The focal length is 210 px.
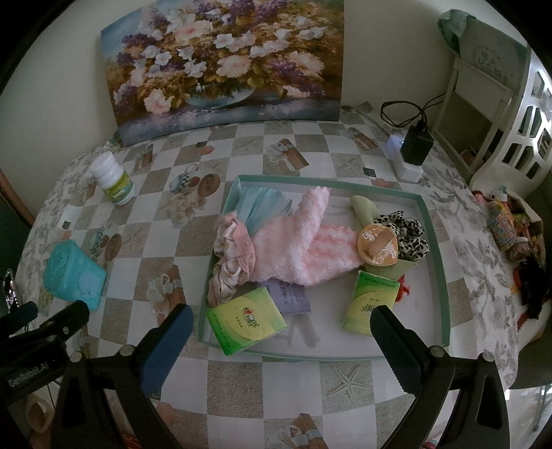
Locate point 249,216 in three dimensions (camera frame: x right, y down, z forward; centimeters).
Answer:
(-3.8, -3.4, 26.6)

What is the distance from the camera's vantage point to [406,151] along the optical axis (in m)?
0.318

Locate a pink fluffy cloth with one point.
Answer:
[311, 245]

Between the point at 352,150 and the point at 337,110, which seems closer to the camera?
the point at 352,150

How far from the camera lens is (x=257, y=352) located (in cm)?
20.7

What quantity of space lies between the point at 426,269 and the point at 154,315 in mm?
379

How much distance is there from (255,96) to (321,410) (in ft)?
1.868

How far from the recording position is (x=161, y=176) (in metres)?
0.360

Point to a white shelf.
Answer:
(500, 97)

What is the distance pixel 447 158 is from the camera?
399mm

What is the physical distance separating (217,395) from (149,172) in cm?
42.6

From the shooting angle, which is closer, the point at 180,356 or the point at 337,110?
the point at 180,356

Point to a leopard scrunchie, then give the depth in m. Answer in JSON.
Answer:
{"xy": [409, 230], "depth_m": 0.245}

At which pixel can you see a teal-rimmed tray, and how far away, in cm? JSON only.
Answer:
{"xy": [433, 242], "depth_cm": 24.9}

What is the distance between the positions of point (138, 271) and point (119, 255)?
0.061m

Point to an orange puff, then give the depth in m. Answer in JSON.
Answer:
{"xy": [378, 244], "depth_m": 0.217}

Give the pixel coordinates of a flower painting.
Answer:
(224,59)

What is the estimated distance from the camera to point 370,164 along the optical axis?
0.358 m

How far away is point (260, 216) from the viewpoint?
27.3 cm

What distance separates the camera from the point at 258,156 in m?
0.366

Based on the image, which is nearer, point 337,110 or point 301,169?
point 301,169

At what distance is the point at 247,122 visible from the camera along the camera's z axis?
0.446 meters

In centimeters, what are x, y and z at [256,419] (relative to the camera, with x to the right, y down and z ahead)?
(-2.5, 18.8, 16.7)
